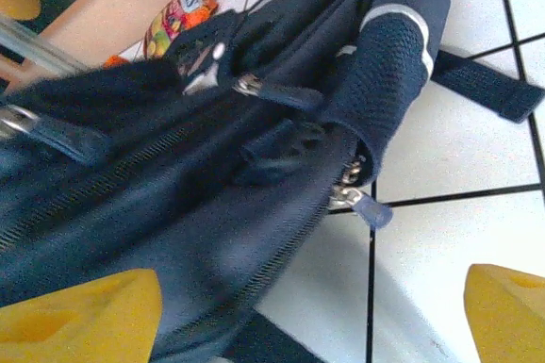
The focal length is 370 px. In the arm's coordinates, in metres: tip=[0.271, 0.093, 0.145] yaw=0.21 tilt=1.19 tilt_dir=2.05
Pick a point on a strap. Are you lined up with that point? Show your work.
Strap: at (505, 95)
Going straight down, the gripper lands at: (466, 353)
Offset right in the picture ≈ 0.063 m
Offset up in the picture ≈ 0.133 m
Picture right, in the arm's axes = (cos(yaw), sin(yaw)) = (cos(0.21), sin(0.21)) = (0.978, 0.208)
Picture up, in the arm's axes = (-sin(yaw), cos(yaw)) = (-0.208, 0.978)
Move = offset right · picture right + offset up · picture up = 0.063 · (0.978, 0.208) + 0.133 · (-0.208, 0.978) = (0.034, 0.143) m
New position = tip + move = (0.271, 0.093) + (0.034, 0.143) = (0.305, 0.236) m
Length of the move = √(0.034² + 0.143²) = 0.147 m
Lined up (within 0.02 m)? 0.147 ≥ 0.02, so no
